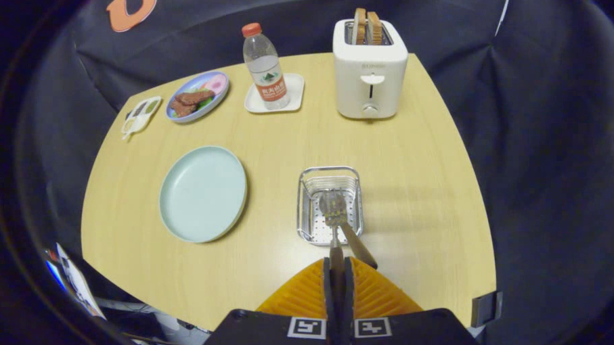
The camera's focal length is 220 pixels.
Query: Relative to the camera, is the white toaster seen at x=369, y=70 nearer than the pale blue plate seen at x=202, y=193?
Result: Yes.
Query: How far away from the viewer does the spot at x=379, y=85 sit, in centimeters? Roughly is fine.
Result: 32 centimeters from the camera.
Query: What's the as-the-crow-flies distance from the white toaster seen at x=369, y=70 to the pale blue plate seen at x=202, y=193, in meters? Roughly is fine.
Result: ~0.39 meters
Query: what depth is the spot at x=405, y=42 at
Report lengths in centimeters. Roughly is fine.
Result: It's about 56 centimeters away.
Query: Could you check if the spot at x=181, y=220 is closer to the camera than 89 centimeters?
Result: Yes.
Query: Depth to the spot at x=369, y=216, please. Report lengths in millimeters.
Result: Maybe 328 millimeters.
